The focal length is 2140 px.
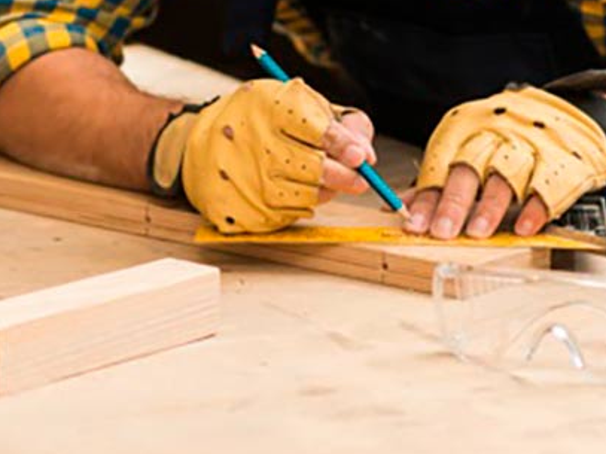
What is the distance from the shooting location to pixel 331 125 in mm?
2122

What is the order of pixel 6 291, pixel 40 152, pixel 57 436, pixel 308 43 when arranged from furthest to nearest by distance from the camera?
pixel 308 43
pixel 40 152
pixel 6 291
pixel 57 436

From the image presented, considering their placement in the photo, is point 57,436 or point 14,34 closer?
point 57,436

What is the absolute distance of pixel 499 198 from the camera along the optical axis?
2134 millimetres

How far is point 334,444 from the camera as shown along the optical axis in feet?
5.34

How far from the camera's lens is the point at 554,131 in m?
2.21

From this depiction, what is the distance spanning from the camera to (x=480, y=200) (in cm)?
216

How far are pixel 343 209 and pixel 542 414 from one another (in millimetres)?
567

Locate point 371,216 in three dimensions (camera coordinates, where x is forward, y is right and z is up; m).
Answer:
(2.19, 0.07, 0.01)

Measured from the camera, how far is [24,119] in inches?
96.5

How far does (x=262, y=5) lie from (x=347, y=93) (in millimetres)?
228

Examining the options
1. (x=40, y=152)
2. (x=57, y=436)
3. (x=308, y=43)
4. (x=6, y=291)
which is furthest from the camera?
(x=308, y=43)

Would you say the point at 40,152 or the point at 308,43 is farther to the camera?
the point at 308,43

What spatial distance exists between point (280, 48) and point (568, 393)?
125cm

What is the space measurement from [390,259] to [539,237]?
0.56 feet

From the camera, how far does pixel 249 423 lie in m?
1.67

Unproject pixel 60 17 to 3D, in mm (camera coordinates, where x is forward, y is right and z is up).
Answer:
(2616, -297, 257)

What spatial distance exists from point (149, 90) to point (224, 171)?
0.68m

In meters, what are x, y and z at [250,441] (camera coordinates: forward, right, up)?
(1.63, -0.04, -0.16)

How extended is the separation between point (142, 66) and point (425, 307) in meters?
1.07

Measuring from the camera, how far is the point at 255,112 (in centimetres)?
216

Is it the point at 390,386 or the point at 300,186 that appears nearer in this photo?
the point at 390,386

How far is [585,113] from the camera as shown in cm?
230
